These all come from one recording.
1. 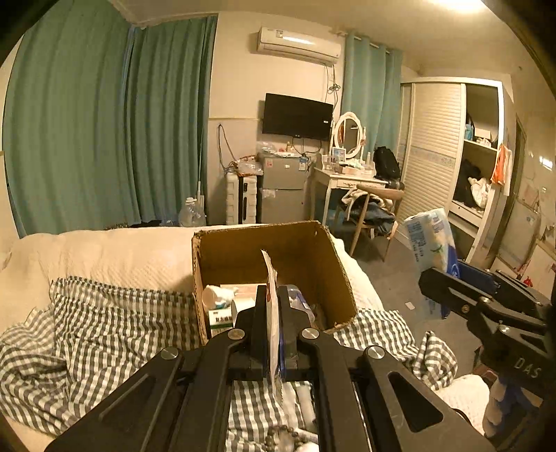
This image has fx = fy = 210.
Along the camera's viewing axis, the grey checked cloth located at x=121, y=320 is 35.7 centimetres out.
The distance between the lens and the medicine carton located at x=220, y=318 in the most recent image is 33.5 centimetres.
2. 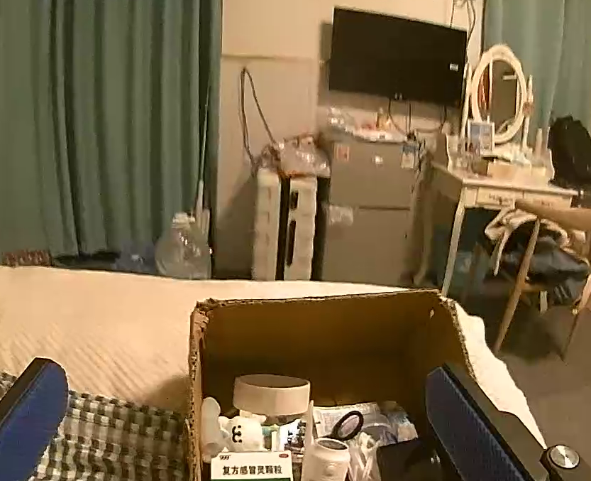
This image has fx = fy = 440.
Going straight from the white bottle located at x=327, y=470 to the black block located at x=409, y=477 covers 7.9 centimetres.
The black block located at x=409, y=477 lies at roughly 33.1 centimetres from the camera.
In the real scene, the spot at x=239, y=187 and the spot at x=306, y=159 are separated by 49.9 centimetres, point to point.
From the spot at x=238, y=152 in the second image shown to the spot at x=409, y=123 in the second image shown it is 88.3 centimetres.
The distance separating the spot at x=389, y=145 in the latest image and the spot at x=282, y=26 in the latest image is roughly 78.1 centimetres.
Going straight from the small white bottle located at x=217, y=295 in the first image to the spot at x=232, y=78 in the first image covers 207.1 centimetres.
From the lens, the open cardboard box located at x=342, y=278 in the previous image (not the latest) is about 37.3 centimetres away.
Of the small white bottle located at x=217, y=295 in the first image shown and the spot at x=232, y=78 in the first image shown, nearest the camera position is the small white bottle located at x=217, y=295 in the first image shown.
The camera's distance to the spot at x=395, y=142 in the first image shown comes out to 208.2 centimetres.
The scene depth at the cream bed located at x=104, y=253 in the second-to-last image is 48.4 centimetres.
